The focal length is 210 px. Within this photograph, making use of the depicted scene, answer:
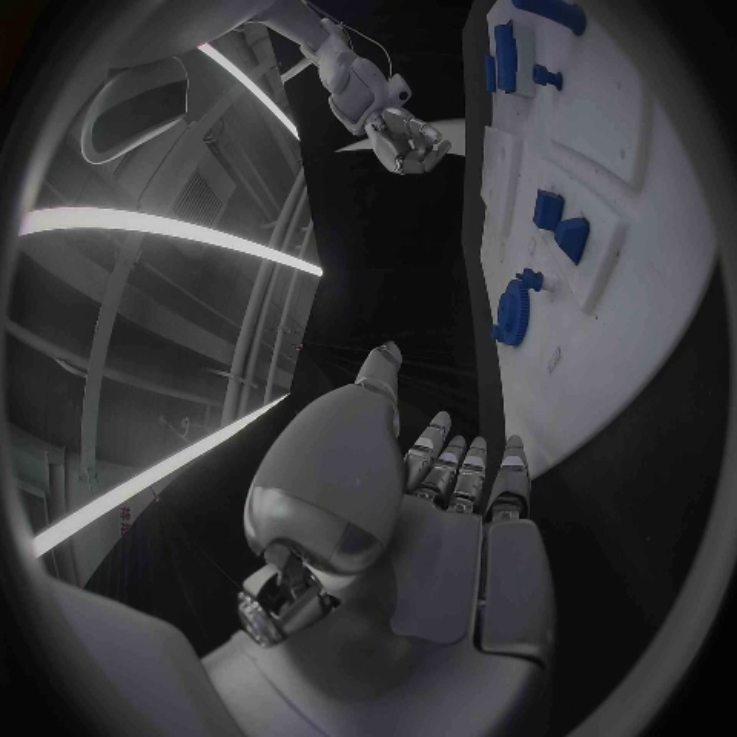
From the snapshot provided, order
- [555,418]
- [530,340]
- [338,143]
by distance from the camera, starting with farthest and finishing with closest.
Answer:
[338,143]
[530,340]
[555,418]

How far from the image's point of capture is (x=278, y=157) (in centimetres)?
204.5

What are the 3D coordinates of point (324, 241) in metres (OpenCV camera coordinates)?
(-0.384, -0.852, 1.581)

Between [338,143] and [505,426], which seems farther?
[338,143]

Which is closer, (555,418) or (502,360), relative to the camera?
(555,418)

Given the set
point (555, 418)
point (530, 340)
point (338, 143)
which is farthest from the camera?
point (338, 143)

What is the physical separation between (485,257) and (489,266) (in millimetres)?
26

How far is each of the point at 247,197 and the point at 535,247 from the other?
3.00m

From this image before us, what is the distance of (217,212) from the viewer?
5.629 ft

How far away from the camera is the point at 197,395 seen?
174.8cm

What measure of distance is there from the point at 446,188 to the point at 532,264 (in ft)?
3.99

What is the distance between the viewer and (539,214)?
0.337 feet

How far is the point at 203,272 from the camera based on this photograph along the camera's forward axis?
168.3 centimetres

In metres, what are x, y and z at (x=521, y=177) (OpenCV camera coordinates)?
(0.162, -0.168, 0.154)

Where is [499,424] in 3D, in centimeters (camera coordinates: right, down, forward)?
(16.7, 5.6, 23.9)

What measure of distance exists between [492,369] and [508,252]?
0.14m

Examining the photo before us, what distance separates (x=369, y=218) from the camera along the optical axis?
1.33m

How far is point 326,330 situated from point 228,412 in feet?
4.25

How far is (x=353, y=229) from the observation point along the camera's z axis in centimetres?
143.2

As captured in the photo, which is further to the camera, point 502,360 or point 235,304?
point 235,304

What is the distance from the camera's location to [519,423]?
0.556 feet

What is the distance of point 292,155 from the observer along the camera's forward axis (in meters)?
2.08

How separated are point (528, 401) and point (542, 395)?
0.02 m
